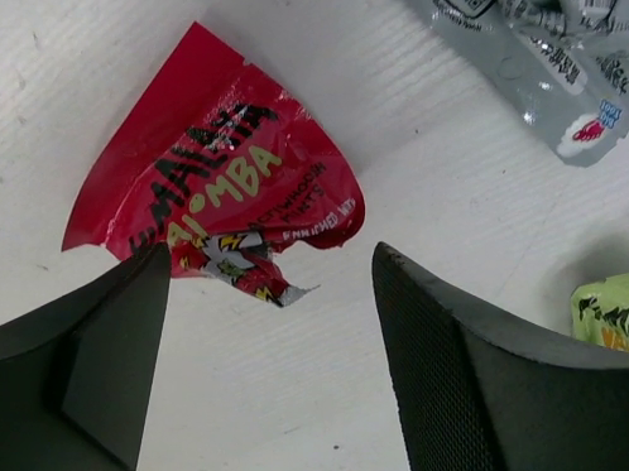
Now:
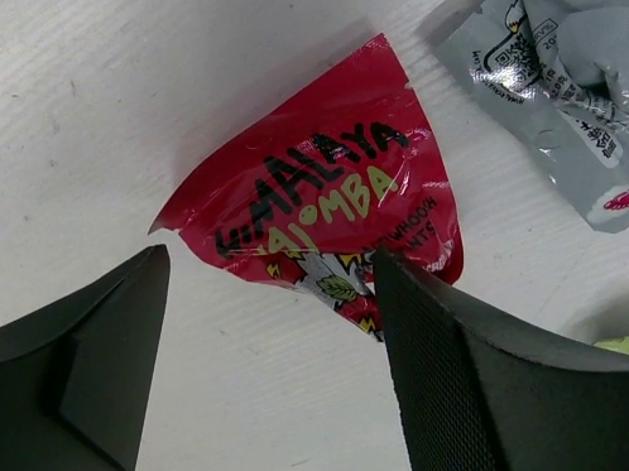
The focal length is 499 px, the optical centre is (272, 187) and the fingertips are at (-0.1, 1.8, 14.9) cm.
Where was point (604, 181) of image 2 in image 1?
[570, 110]
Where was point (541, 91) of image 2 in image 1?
[497, 17]
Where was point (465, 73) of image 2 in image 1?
[422, 3]
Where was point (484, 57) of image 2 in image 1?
out of view
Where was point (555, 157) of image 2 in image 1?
[518, 87]
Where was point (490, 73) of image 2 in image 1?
out of view
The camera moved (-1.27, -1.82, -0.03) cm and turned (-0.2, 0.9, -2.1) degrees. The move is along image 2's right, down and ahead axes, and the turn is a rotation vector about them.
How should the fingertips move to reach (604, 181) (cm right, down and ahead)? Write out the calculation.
Match in image 1: (570, 110)
Lens distortion: small
Corrected for the turn = (570, 110) rotated by (0.2, -0.9, 2.1) degrees = (562, 120)
Shift in y = 120 - 181 = -61 px
Pixels from centre = 120 - 187 = -67 px
Depth = (focal length × move down - pixels from centre × move ahead) / shift = (499 × (-1.82) - (-67) × (-0.03)) / (-61) = (-908.18 - 2.01) / (-61) = -910.19 / (-61) = 14.9 cm
Right of the camera = (x - centre x) × depth / focal length = (604 - 272) × 14.9 / 499 = 9.9 cm
Down from the camera = (y - centre y) × depth / focal length = (181 - 187) × 14.9 / 499 = -0.2 cm
Offset = (right, down, depth) - fingertips = (9.9, -0.2, 14.9) - (-0.1, 1.8, 14.9) = (10.0, -2.0, 0.0) cm
If I closed now, would that point be between the fingertips? no
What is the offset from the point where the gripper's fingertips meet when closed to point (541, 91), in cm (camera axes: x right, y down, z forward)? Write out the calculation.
Match in image 1: (497, 17)
Lens distortion: small
Corrected for the turn = (497, 17) rotated by (0.2, -0.9, 2.1) degrees = (494, 24)
Shift in y = 24 - 91 = -67 px
Pixels from centre = 24 - 187 = -163 px
Depth = (focal length × move down - pixels from centre × move ahead) / shift = (499 × (-1.82) - (-163) × (-0.03)) / (-67) = (-908.18 - 4.89) / (-67) = -913.07 / (-67) = 13.6 cm
Right of the camera = (x - centre x) × depth / focal length = (541 - 272) × 13.6 / 499 = 7.3 cm
Down from the camera = (y - centre y) × depth / focal length = (91 - 187) × 13.6 / 499 = -2.6 cm
Offset = (right, down, depth) - fingertips = (7.3, -2.6, 13.6) - (-0.1, 1.8, 14.9) = (7.4, -4.4, -1.3) cm
If I closed now, would that point be between the fingertips? no
